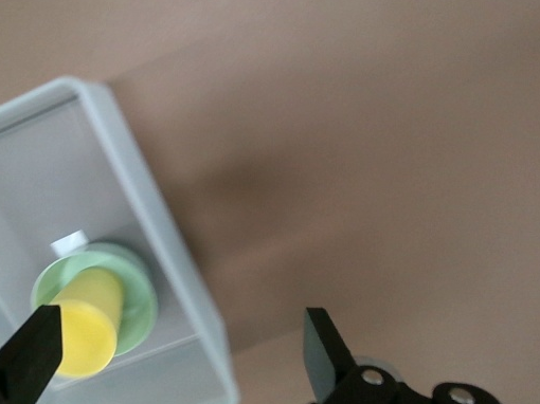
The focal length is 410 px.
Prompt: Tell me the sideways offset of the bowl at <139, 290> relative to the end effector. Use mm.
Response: Left by 60 millimeters

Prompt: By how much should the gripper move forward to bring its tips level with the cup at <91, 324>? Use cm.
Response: Roughly 13.4 centimeters

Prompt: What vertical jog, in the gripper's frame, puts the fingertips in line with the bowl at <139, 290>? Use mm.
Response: Down by 87 millimeters

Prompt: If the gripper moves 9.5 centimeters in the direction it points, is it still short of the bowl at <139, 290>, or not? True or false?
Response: True

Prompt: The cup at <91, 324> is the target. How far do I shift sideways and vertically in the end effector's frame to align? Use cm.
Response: Left by 7.9 centimeters; down by 7.3 centimeters

